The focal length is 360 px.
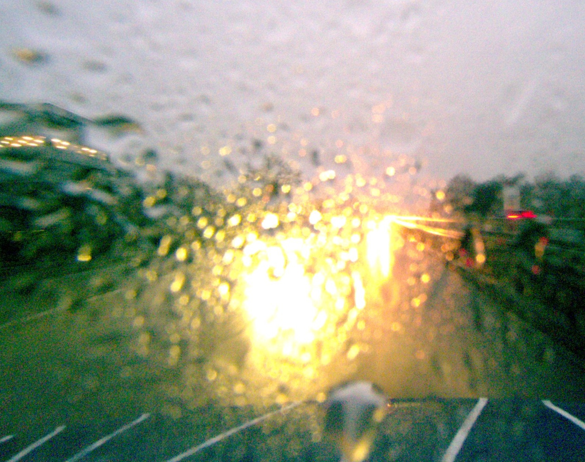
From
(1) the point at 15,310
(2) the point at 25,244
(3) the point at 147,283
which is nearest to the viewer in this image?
(1) the point at 15,310

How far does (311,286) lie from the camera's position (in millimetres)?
8864

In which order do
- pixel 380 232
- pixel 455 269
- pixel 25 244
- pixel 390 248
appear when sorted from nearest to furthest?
pixel 455 269, pixel 390 248, pixel 380 232, pixel 25 244

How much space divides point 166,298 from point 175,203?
55253 millimetres

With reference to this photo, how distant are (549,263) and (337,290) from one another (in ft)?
14.4

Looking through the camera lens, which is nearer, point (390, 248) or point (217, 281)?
point (217, 281)

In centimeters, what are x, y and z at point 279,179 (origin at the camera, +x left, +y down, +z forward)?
(117, -646, 4543)

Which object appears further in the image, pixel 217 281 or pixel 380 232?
pixel 380 232

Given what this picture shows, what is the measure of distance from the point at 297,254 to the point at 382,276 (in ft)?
13.9

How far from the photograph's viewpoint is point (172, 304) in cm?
793

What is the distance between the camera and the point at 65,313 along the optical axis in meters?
7.84

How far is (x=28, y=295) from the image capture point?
33.4 ft

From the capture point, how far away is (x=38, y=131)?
59702 mm

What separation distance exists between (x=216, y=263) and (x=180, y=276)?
276cm

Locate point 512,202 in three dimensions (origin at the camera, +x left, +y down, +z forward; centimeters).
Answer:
(-3157, -396, 4622)

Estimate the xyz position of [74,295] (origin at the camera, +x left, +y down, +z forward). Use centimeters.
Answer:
(487, 148, 963)

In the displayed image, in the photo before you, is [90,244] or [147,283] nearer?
[147,283]

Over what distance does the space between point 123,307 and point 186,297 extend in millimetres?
1207

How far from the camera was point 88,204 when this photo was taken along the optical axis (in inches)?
1538

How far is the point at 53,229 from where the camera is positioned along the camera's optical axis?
43.1 m

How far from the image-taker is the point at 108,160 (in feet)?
235

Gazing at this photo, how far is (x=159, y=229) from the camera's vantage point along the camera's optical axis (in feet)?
179

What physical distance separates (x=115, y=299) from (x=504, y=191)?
2015 inches
